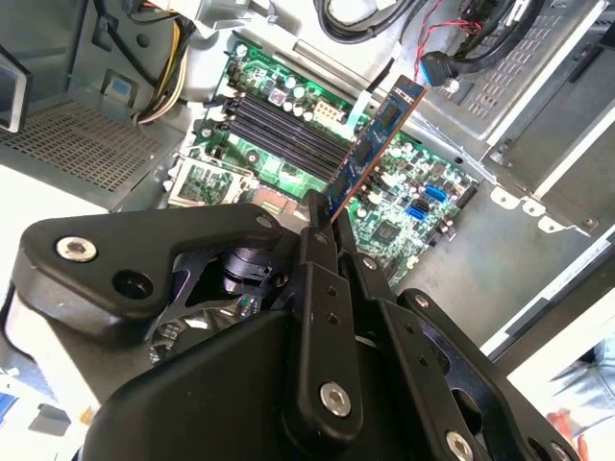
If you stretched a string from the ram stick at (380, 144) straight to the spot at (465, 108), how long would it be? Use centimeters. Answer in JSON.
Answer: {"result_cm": 12.7}
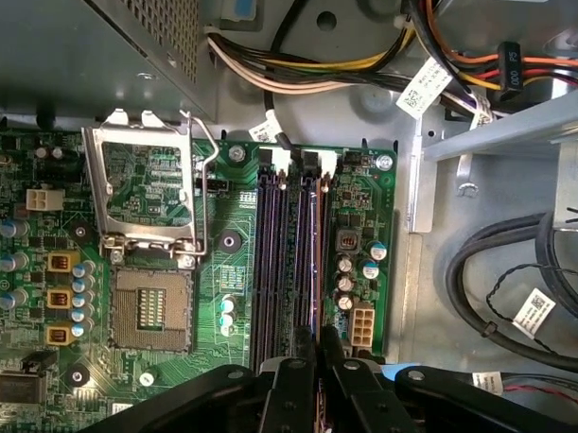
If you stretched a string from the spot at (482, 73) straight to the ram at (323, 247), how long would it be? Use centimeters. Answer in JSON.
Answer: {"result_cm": 10.4}
